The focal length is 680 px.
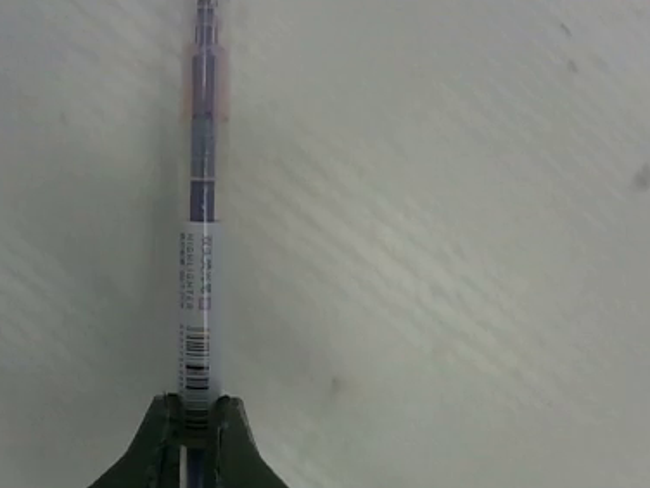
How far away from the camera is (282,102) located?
15.4cm

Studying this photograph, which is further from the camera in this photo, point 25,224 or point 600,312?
point 600,312

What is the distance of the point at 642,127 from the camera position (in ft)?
0.563

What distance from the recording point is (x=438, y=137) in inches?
6.38

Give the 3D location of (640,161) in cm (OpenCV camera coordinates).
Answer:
(7.5, -1.9, 17.3)

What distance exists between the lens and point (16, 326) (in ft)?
0.488

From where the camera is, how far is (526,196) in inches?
6.63

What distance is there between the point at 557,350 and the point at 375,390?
0.156 ft

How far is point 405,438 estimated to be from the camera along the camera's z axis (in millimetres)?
172

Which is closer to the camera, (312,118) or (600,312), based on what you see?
(312,118)

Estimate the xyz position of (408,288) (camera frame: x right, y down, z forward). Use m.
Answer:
(0.020, 0.011, 0.166)

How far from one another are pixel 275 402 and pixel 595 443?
8.7cm

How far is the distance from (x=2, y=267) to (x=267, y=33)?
0.260 feet

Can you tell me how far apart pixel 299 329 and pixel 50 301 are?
0.059 metres

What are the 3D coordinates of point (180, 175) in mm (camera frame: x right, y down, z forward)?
(-33, -15, 151)

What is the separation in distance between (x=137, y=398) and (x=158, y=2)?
0.296ft

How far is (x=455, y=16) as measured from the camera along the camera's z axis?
159 mm

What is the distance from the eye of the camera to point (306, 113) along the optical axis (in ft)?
0.509

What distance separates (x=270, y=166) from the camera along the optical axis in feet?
0.509

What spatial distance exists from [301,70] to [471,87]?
3.9cm
